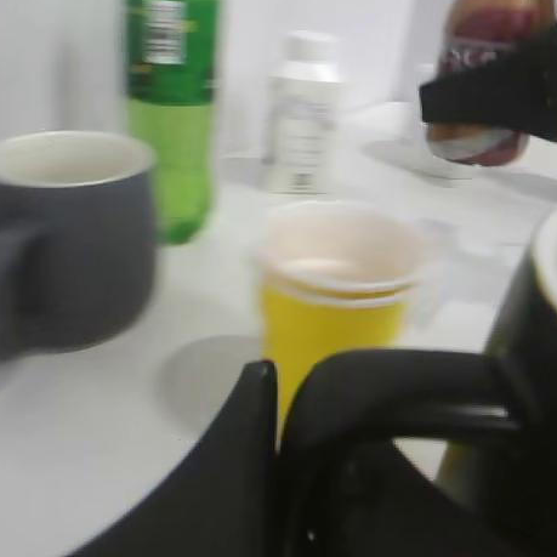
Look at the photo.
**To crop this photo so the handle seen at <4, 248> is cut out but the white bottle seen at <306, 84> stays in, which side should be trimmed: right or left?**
left

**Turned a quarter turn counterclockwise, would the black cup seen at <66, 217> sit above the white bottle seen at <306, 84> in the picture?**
no

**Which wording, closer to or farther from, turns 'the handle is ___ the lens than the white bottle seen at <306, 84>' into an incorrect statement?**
farther from

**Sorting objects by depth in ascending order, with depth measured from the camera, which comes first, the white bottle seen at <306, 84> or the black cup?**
the black cup

